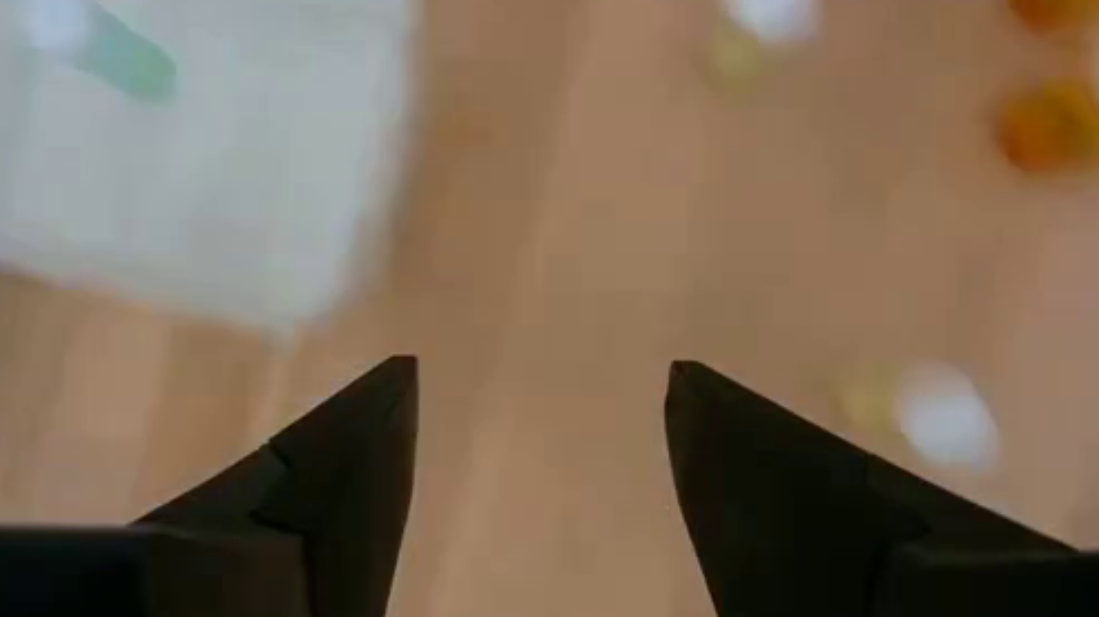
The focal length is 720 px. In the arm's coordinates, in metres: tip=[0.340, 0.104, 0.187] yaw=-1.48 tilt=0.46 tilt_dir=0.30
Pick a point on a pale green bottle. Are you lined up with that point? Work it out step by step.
Pale green bottle: at (117, 61)
Spot straight below the gripper: (553, 363)
Gap right in the picture ≈ -0.169 m
Gap up in the picture ≈ 0.119 m
Picture right, in the arm's axes = (cos(yaw), sin(yaw)) = (cos(-1.48), sin(-1.48)) = (0.091, -0.996)
Picture up, in the arm's axes = (-sin(yaw), cos(yaw)) = (0.996, 0.091)
Move = gap right · picture right + gap up · picture up = -0.169 · (0.091, -0.996) + 0.119 · (0.996, 0.091) = (0.103, 0.179) m
New position = tip + move = (0.340, 0.104) + (0.103, 0.179) = (0.443, 0.283) m
Distance to move = √(0.103² + 0.179²) = 0.207 m
Lined up (within 0.02 m)? 0.207 ≥ 0.02, so no
